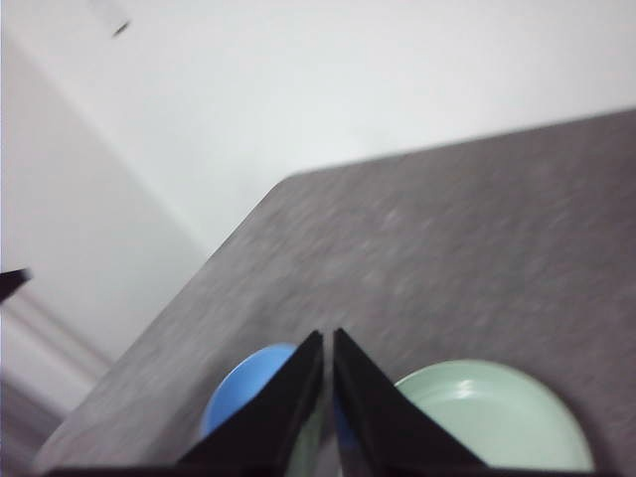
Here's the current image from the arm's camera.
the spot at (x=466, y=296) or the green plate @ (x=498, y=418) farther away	The spot at (x=466, y=296).
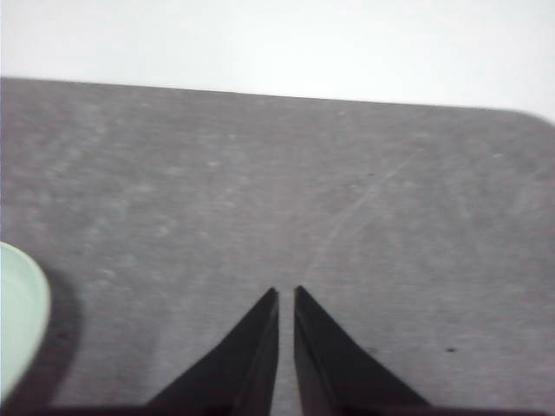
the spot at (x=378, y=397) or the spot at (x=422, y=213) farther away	The spot at (x=422, y=213).
